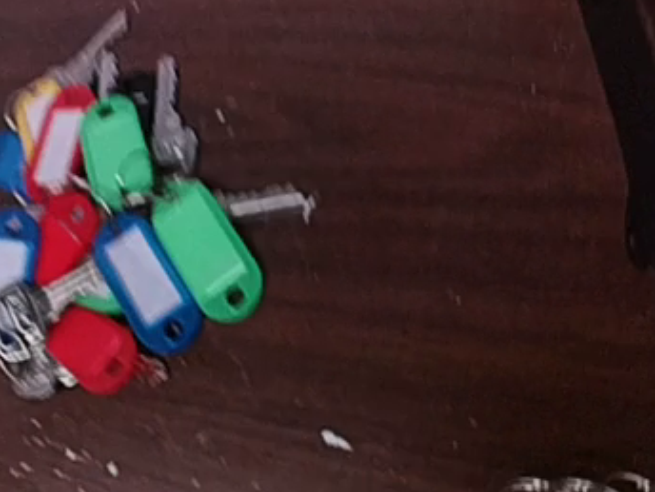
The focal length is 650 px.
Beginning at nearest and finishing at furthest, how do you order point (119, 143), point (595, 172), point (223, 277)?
point (595, 172)
point (223, 277)
point (119, 143)

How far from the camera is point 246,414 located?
18.4cm

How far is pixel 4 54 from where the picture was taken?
271mm

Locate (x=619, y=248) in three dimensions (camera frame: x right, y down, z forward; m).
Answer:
(0.079, 0.000, 0.164)

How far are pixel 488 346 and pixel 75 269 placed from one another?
0.135 meters

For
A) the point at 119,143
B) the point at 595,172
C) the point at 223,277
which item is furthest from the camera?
the point at 119,143

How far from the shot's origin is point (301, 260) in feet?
0.630

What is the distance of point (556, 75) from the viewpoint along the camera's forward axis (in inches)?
7.25

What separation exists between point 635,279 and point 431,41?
0.098m

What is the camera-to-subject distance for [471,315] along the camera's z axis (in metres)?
0.172

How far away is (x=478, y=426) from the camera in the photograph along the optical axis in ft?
0.534

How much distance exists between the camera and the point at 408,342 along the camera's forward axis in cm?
17.5

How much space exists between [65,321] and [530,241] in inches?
5.88

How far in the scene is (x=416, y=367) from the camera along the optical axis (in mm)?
173

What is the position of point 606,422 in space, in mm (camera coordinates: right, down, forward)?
(72, 45, 153)

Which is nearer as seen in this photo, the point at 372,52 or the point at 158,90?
the point at 372,52

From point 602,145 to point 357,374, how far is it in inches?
3.80

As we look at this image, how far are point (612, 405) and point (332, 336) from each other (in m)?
0.080

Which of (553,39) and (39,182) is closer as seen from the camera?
(553,39)

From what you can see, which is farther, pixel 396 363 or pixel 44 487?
pixel 44 487

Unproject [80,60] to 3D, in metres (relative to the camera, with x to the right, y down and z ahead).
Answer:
(-0.101, -0.078, 0.247)

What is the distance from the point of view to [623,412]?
0.498 ft
